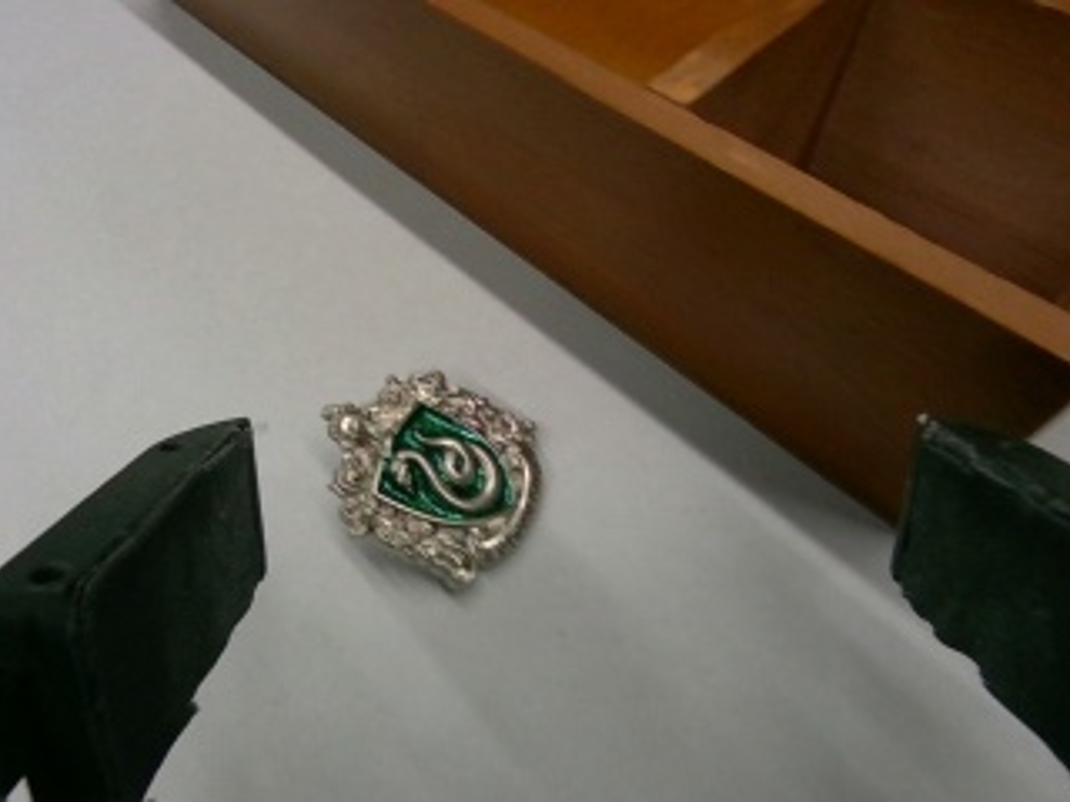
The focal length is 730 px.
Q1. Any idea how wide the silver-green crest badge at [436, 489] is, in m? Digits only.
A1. 0.038

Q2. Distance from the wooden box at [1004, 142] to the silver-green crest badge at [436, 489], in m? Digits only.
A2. 0.117

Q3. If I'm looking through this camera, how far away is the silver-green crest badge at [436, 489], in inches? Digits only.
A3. 4.8

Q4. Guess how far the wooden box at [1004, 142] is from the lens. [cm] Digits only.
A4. 12.7

